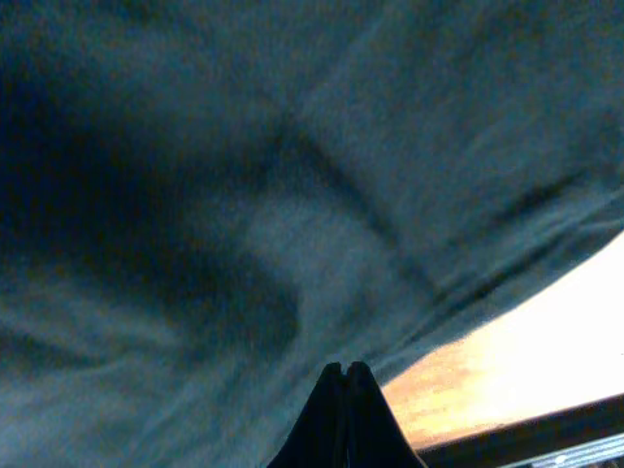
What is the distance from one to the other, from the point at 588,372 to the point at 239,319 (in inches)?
7.29

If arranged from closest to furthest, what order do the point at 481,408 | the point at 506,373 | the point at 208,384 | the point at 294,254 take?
1. the point at 294,254
2. the point at 208,384
3. the point at 506,373
4. the point at 481,408

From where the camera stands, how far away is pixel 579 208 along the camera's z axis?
11.8cm

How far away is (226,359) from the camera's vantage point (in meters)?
0.154

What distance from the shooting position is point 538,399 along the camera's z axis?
0.735 feet

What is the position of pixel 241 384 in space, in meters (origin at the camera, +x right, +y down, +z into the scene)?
(-0.027, 0.057, 0.163)

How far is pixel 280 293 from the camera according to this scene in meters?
0.135

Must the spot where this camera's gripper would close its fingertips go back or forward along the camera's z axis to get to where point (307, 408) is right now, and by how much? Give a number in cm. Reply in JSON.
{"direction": "back", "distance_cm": 2.3}

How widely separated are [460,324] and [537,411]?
0.138 m

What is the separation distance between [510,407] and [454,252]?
148mm

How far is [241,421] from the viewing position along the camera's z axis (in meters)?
0.179

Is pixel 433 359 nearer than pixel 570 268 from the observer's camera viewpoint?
No

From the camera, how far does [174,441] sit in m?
0.188

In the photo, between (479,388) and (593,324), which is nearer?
(593,324)

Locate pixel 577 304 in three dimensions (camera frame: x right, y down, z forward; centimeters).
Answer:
(10.4, 2.8, 15.5)

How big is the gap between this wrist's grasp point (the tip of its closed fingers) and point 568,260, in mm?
89

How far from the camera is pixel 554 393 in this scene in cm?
21.9

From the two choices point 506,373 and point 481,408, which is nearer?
point 506,373

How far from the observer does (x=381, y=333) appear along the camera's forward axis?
149 mm

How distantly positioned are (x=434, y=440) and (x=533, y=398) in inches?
2.48

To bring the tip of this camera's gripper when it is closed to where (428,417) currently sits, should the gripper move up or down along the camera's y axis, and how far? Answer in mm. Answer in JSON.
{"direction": "down", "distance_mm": 63}

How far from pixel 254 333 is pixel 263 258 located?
1.34 inches

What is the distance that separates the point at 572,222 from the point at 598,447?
0.691 ft

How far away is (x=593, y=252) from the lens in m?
0.132

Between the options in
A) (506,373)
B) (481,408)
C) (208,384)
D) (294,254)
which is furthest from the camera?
(481,408)

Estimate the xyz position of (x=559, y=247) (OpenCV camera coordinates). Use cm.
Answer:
(8.0, 0.4, 12.8)

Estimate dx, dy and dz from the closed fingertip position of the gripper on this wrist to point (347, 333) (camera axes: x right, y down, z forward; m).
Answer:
(0.005, 0.001, 0.054)
